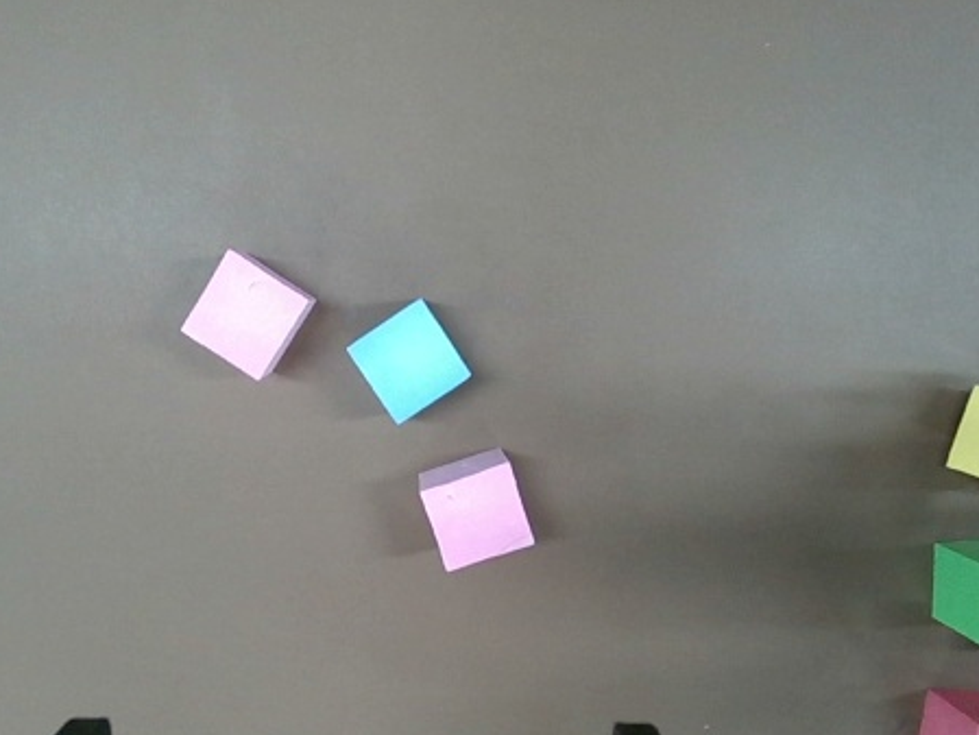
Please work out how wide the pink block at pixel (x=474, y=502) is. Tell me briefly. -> roughly 0.060m
